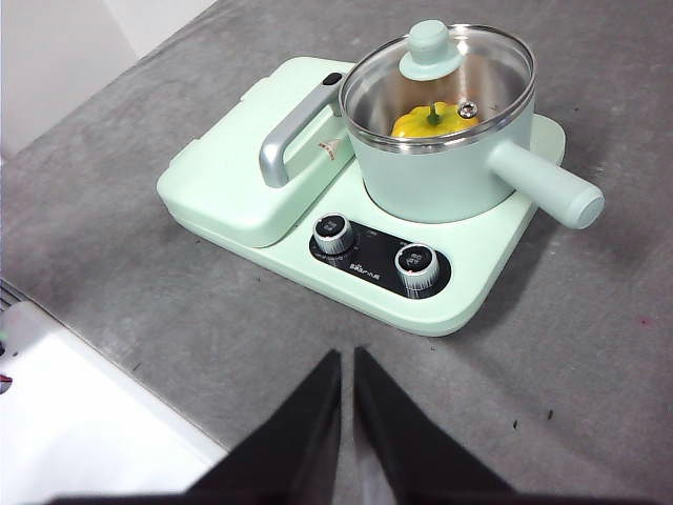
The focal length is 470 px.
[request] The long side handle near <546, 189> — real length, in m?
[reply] 0.086 meters
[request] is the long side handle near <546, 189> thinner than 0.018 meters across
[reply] no
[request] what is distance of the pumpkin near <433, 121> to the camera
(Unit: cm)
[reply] 39.8 centimeters
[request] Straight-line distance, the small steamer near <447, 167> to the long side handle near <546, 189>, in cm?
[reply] 7.2 centimeters
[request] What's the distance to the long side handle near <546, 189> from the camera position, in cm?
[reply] 32.6 centimeters
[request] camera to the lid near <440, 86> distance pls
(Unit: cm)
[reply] 38.1 centimeters
